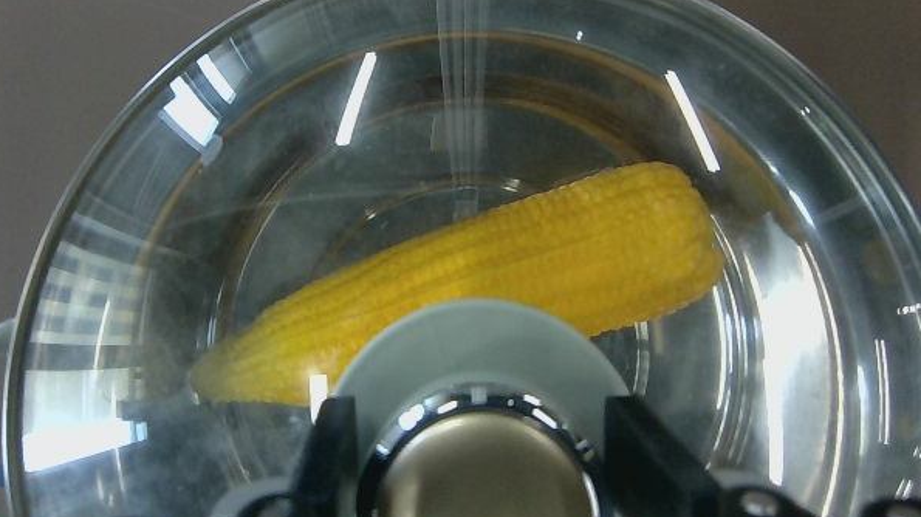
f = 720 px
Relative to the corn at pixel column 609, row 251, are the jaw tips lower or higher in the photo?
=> Lower.
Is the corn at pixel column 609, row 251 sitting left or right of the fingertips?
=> Right.
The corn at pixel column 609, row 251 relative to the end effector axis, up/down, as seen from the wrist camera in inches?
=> 1.1 inches up.
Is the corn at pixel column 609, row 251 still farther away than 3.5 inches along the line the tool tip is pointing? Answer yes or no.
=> No.
